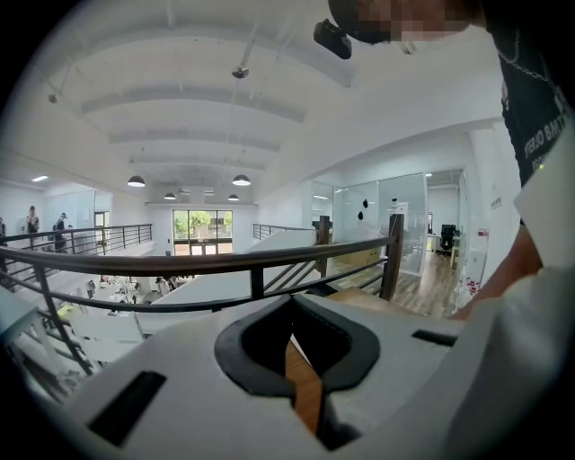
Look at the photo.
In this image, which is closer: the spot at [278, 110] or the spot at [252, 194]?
The spot at [278, 110]

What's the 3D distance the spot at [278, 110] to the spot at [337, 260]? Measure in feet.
About 15.0 feet

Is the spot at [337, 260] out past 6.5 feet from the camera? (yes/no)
Yes

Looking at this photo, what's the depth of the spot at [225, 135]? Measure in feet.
About 11.4 feet

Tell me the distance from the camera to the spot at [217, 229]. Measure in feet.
About 19.5 feet

